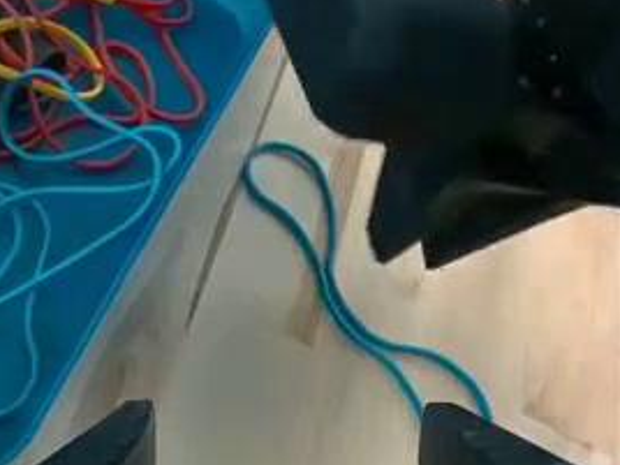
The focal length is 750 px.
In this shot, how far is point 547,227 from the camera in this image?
1.162ft

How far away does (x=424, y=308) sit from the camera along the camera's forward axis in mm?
298

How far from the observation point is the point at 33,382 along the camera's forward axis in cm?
21.2

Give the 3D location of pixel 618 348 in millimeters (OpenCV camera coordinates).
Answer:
(132, 50, 334)

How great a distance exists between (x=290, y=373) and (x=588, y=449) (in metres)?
0.128

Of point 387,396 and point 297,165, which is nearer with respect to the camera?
point 387,396

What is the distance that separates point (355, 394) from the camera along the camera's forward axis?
26.4cm

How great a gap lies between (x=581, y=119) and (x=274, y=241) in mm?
121

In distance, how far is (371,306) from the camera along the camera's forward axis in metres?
0.287

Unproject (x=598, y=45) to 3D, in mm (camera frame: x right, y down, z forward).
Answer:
(65, -42, 183)

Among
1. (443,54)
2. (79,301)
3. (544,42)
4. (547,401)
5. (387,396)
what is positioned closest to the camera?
(443,54)

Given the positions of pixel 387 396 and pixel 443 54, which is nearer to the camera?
pixel 443 54

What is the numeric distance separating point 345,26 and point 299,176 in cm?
15.9

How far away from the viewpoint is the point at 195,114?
291 mm

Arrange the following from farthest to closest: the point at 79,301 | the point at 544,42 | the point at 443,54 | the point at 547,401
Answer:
the point at 547,401 > the point at 79,301 > the point at 544,42 > the point at 443,54

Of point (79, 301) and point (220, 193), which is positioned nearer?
point (79, 301)

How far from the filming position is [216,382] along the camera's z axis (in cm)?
24.3

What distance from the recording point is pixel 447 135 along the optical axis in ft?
0.552

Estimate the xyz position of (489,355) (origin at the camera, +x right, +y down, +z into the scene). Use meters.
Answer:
(0.069, 0.049, 0.300)

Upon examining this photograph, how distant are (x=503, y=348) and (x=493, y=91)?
16.3 cm

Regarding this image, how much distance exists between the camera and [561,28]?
7.38 inches

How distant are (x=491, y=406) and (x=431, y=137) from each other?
154 millimetres

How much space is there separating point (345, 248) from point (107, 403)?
11.5cm
